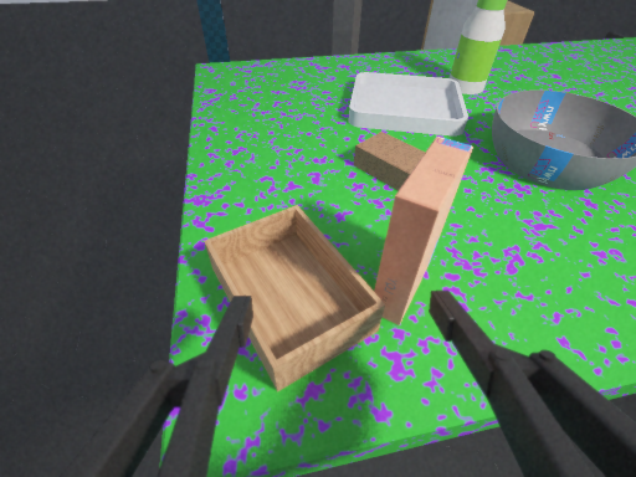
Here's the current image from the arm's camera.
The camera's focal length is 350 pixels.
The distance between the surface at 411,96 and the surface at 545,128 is 150 millimetres.
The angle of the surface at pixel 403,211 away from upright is 0°.
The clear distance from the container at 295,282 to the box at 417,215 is 4 millimetres.
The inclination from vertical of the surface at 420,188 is 90°.
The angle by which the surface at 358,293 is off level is 90°.
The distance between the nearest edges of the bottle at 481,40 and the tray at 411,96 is 10 millimetres.
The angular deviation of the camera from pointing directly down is 44°.
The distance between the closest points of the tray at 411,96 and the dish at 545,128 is 26 millimetres.
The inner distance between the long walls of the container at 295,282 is 61 millimetres.
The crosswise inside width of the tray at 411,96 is 103 millimetres.
